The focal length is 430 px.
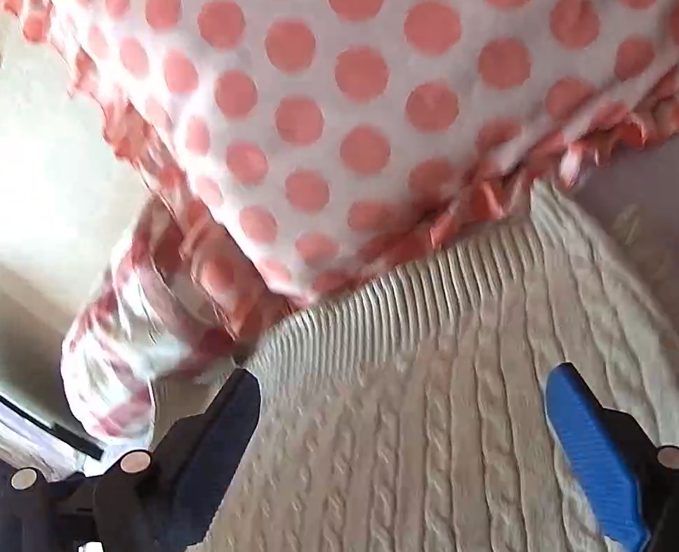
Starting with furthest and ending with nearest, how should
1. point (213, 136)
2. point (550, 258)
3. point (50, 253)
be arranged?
point (50, 253), point (213, 136), point (550, 258)

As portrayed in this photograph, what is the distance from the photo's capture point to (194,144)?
26.5 centimetres

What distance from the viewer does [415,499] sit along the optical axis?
183mm

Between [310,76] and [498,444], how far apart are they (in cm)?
20.6

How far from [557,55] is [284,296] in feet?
0.855

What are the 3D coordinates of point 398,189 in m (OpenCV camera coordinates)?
(0.034, -0.051, 0.248)

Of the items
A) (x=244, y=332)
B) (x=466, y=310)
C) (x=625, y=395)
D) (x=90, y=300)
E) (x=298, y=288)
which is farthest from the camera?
(x=90, y=300)

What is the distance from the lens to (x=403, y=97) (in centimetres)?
21.4

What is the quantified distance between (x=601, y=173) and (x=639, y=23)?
0.303 feet

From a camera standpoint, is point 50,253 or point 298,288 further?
point 50,253

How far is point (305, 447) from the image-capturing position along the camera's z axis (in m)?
0.265

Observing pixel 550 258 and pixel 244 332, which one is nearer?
pixel 550 258

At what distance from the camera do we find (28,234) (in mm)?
559

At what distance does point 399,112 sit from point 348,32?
0.051 m

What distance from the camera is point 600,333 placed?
15.3 centimetres

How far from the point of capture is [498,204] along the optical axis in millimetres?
257

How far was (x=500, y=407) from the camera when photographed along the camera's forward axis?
0.177 meters

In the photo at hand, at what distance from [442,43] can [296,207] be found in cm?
13.1

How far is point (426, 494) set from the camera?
0.180 m

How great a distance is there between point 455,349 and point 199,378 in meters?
0.292

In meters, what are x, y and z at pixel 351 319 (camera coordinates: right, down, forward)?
(0.008, 0.029, 0.297)

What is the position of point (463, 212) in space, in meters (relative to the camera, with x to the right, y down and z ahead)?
(0.080, -0.041, 0.272)

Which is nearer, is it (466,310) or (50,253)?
(466,310)
